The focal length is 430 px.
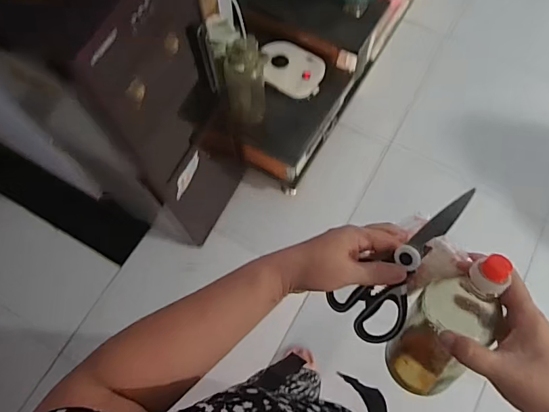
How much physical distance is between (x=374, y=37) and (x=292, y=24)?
11.67 inches

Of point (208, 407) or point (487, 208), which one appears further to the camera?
point (487, 208)

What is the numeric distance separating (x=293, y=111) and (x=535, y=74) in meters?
1.161

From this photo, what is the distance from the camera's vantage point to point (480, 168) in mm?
1525

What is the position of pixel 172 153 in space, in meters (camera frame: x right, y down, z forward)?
(-0.339, -0.174, 1.422)

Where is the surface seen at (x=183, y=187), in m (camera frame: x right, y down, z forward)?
(-0.233, -0.049, 1.094)

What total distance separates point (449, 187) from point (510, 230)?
24.8cm

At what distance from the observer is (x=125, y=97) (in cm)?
73.6

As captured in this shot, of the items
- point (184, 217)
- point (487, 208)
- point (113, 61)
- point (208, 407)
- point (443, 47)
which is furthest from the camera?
point (443, 47)

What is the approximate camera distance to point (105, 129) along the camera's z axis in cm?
74.1

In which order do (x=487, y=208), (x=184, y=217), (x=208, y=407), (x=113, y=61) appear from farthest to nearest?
(x=487, y=208) → (x=184, y=217) → (x=113, y=61) → (x=208, y=407)

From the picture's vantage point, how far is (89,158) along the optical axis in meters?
1.282

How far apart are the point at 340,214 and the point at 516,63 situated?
1071 millimetres

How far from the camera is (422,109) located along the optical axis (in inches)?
64.34

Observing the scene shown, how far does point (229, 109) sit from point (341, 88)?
16.77 inches

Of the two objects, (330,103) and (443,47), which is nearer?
(330,103)

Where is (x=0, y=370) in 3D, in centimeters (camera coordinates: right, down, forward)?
(-87.5, 52.5, 136.5)

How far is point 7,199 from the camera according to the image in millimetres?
1559

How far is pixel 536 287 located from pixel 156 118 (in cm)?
137.1

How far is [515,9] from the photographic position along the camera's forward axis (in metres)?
1.965

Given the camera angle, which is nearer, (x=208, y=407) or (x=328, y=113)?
(x=208, y=407)

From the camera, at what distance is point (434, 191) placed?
1543 mm

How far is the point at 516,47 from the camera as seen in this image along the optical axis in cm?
184.4
